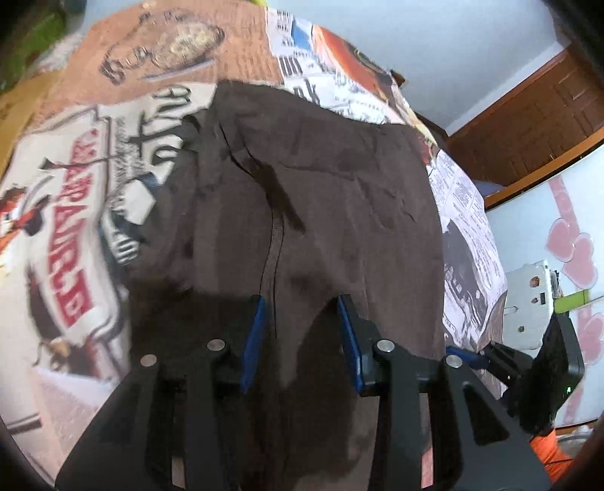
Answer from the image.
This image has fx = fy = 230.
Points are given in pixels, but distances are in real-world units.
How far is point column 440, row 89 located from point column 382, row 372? 209.8cm
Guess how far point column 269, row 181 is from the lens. 15.6cm
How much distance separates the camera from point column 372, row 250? 17.7cm
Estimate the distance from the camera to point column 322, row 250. 14.5cm
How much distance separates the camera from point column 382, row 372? 6.8cm
